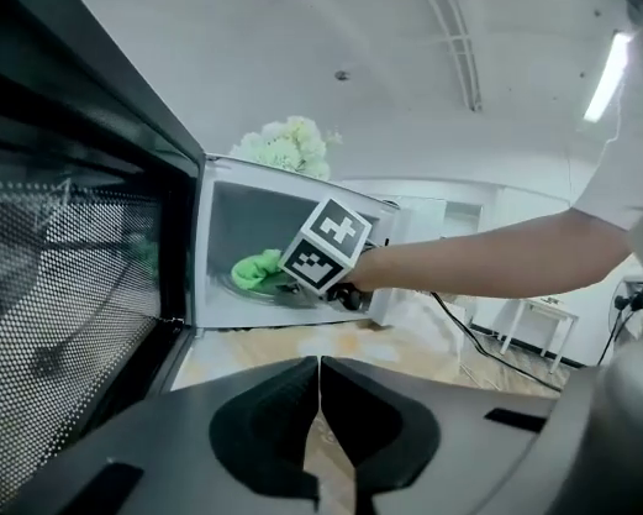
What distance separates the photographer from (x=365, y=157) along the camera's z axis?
3.32 meters

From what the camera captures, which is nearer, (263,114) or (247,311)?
(247,311)

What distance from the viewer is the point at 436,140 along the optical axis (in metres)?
2.54

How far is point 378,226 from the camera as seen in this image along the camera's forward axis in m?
0.34

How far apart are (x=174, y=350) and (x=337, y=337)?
237mm

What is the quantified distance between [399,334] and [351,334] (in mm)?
120

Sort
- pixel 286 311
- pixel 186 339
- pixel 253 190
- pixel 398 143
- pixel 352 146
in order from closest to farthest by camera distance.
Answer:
pixel 186 339, pixel 253 190, pixel 286 311, pixel 398 143, pixel 352 146

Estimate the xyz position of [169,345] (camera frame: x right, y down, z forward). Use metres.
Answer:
(-0.147, 0.085, 0.139)

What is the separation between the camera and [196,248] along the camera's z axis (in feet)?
0.66

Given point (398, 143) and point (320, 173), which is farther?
point (398, 143)

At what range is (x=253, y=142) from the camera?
0.26 m

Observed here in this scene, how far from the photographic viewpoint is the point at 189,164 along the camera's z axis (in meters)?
0.14

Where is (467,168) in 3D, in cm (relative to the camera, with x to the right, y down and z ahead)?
(225.2, -138.4, 232.4)

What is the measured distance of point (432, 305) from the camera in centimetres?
60.6

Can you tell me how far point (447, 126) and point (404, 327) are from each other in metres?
3.59

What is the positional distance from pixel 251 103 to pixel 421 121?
323.0 centimetres

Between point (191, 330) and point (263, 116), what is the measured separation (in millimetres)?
4610

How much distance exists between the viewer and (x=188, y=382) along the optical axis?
14.0cm

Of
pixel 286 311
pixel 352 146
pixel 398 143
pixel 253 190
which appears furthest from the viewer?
pixel 352 146

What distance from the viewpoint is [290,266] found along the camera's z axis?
0.642 ft

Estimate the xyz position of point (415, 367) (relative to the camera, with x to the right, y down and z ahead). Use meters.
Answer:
(0.156, 0.181, 0.263)

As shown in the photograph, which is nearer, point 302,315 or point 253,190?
point 253,190

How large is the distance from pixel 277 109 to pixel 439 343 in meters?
4.48
